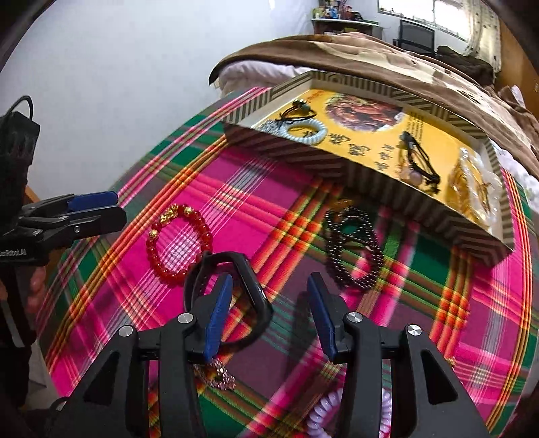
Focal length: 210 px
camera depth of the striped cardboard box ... 118 millimeters
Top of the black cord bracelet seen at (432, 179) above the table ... 21 millimeters
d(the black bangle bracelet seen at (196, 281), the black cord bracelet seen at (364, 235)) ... 125 millimeters
